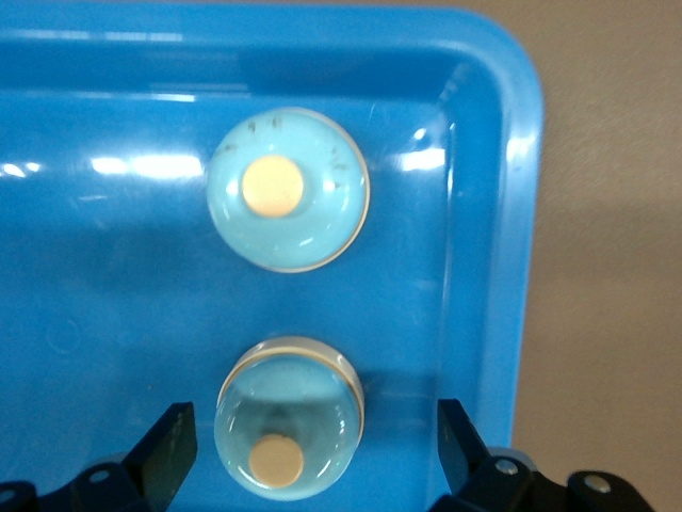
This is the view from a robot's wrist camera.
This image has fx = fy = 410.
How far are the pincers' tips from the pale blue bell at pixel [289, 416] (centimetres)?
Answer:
1.6
